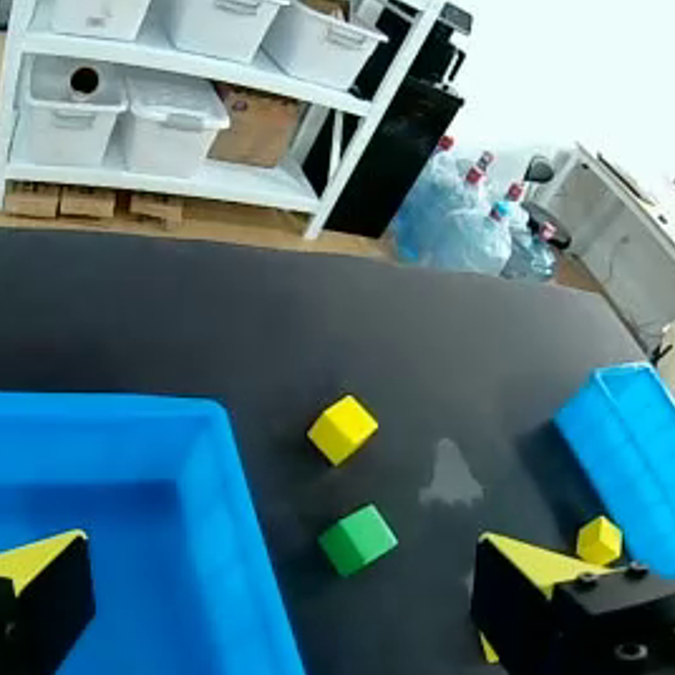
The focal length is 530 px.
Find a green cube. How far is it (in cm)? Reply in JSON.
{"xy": [361, 537], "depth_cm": 29.4}
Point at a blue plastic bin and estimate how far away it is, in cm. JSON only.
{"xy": [640, 452], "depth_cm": 40.6}
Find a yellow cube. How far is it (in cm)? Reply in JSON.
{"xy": [343, 426], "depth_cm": 34.8}
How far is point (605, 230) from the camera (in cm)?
292.2
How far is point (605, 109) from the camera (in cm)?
246.3
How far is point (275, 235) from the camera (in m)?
1.831
